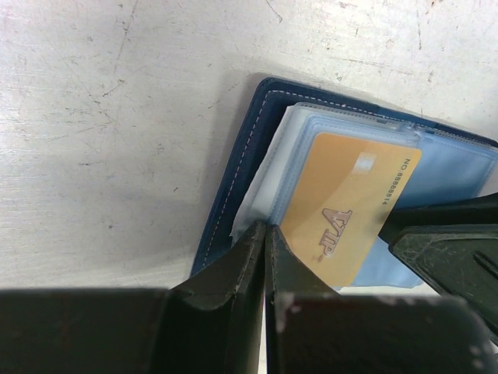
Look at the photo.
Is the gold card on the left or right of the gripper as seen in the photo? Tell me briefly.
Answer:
My answer: right.
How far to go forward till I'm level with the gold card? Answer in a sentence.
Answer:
That'd be 15 mm.
